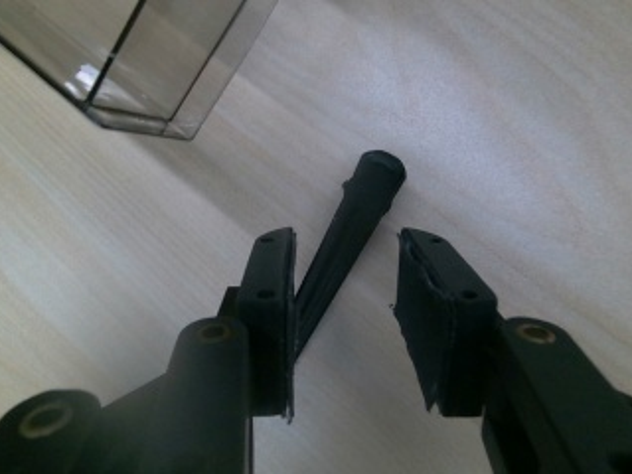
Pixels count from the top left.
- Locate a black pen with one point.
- column 356, row 224
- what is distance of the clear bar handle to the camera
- No clear bar handle in view, so I can't say.
